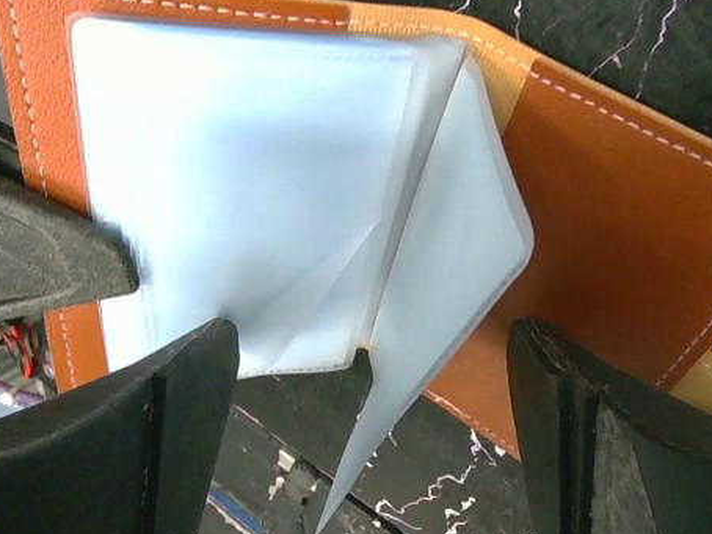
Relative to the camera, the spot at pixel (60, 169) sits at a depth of 4.7 in.
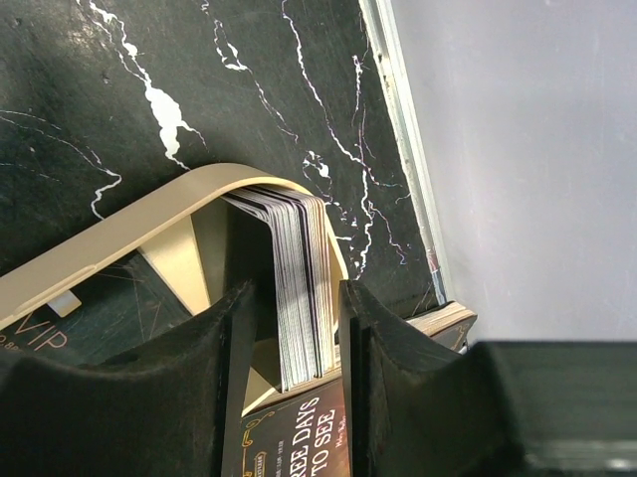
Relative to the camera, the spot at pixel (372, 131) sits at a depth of 8.8 in.
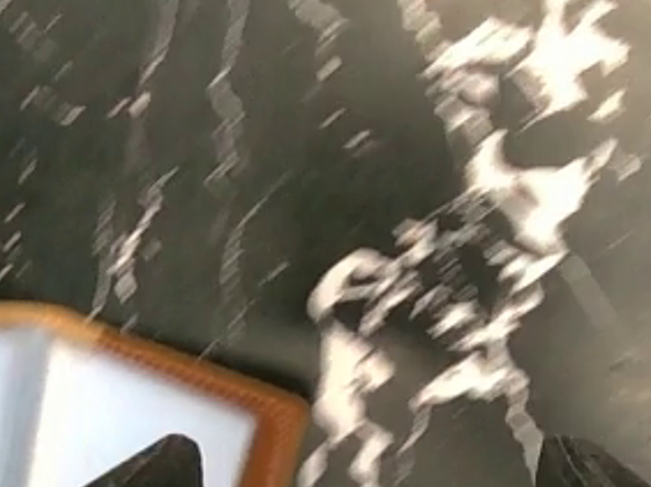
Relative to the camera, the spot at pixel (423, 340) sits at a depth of 9.1 in.
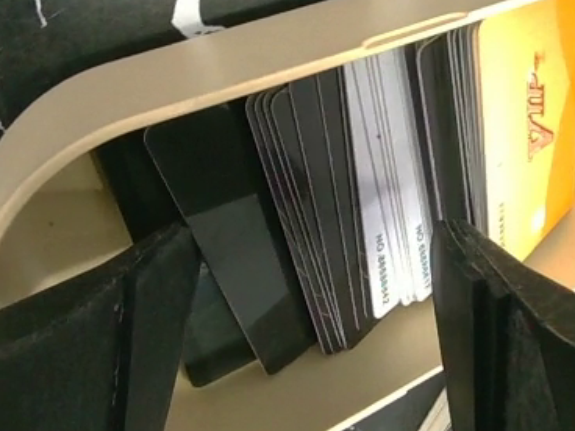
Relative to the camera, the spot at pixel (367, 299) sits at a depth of 7.0 in.
